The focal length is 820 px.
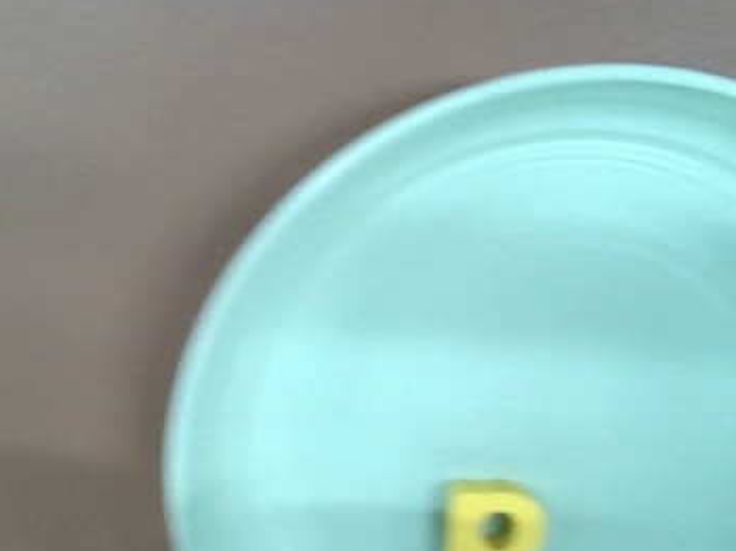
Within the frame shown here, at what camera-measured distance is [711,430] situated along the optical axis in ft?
0.71

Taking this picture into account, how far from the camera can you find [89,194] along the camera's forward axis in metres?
0.20

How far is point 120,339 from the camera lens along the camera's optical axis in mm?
210

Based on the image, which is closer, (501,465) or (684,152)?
(684,152)

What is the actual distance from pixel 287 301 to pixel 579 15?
0.10m

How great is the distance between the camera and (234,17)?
0.20 m

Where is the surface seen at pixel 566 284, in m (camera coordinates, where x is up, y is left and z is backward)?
(-0.003, -0.050, -0.208)

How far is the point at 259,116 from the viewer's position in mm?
200

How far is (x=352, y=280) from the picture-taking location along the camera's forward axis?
203 mm

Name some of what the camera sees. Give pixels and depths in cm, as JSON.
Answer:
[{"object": "green plate", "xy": [669, 263], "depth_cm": 20.8}]

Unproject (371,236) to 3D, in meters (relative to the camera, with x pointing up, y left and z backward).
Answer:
(0.009, -0.001, -0.199)

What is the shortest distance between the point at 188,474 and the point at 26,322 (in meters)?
0.06

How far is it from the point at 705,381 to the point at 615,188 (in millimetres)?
58

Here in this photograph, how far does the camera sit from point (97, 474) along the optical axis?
21.7cm

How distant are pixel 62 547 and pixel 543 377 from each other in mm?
142

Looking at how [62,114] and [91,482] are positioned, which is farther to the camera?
[91,482]

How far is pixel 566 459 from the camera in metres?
0.22
